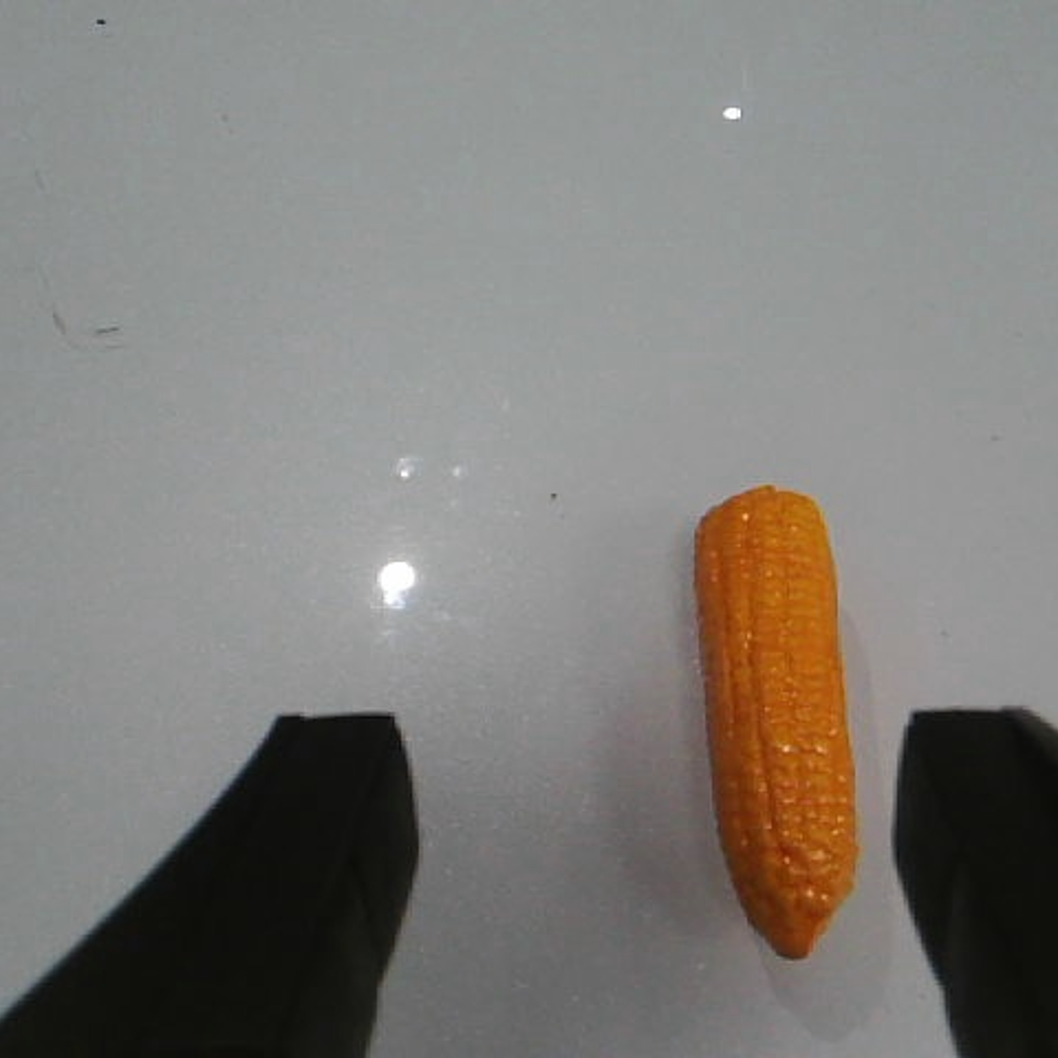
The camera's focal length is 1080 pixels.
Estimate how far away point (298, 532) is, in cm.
38.4
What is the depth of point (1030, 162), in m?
0.48
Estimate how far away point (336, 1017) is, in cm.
8.6
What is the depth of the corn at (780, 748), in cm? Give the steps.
True size ~ 13.3 cm
Endpoints: (756, 490), (800, 958)
Size in pixels = sqrt((800 - 756)**2 + (958 - 490)**2) = 470 px
Depth = focal length * true size / size in pixels = 1080 * 13.3 / 470 = 30.6 cm
